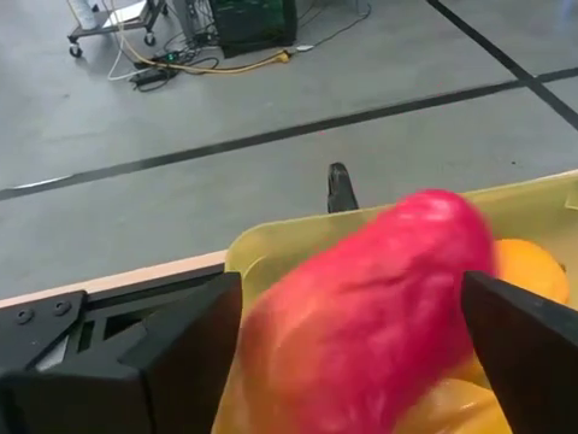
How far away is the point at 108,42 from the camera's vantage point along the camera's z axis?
307.4cm

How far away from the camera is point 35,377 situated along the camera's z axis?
0.133ft

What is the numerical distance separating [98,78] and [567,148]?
274.0 cm

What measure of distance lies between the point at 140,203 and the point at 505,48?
2125mm

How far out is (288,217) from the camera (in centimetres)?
150.8

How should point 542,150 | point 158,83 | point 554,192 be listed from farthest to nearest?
point 158,83, point 542,150, point 554,192

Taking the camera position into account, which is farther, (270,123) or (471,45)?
(471,45)

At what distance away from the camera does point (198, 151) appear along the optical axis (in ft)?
6.298

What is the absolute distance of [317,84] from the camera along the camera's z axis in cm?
217.5

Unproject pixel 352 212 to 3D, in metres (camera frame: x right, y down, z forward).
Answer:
(0.030, -0.002, 0.181)

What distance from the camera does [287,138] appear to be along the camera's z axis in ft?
6.130

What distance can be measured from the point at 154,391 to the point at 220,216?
153.7cm

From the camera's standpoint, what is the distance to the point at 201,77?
8.050 ft

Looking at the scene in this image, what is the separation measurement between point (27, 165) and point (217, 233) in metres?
1.239

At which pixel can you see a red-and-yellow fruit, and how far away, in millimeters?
[369, 300], 110 millimeters

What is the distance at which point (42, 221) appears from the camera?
1755 mm

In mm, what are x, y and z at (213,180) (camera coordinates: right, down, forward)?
(-325, -160, 1741)

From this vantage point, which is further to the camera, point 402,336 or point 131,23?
point 131,23
